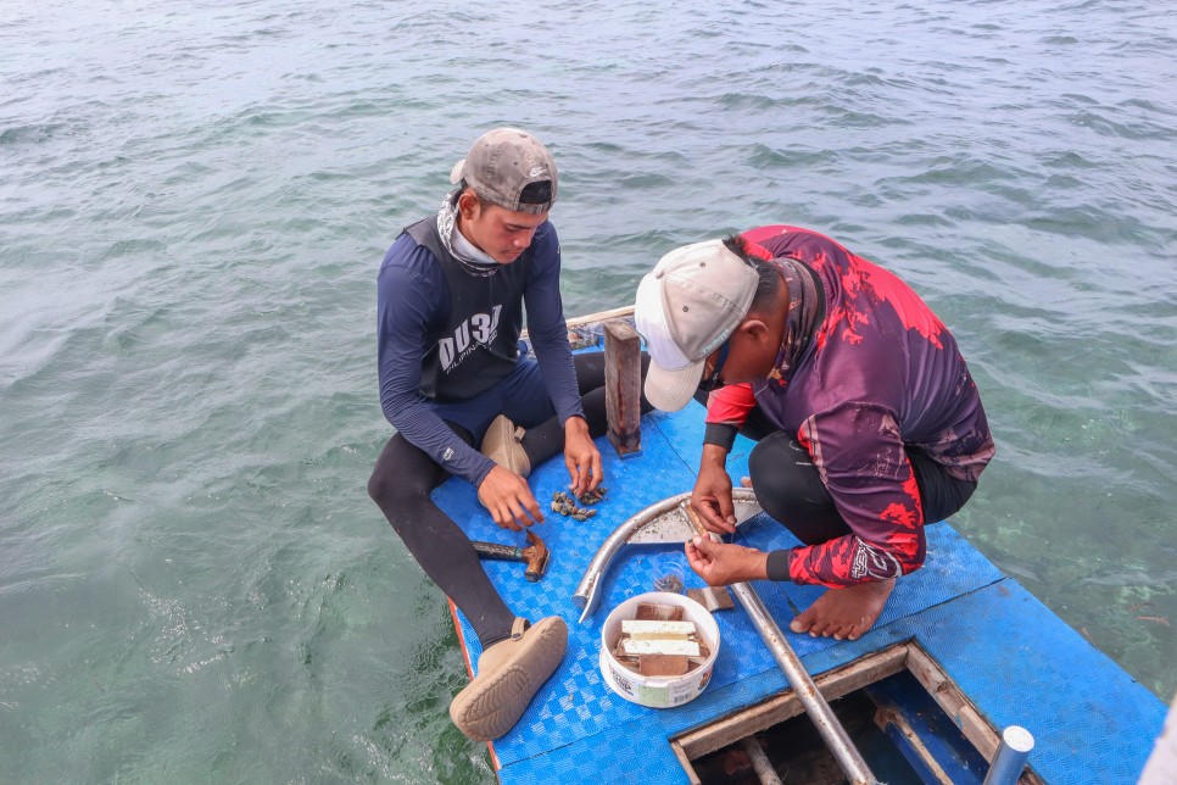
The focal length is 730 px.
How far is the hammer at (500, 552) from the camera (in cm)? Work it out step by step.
Opposite edges: (472, 541), (544, 574)
Actual span across the view ≈ 31.5 cm
Span in the image = sqrt((544 - 472)^2 + (574 - 541)^2) = 79 px
Distance = focal length * actual span / span in the image = 730 * 31.5 / 79 = 291.1 cm
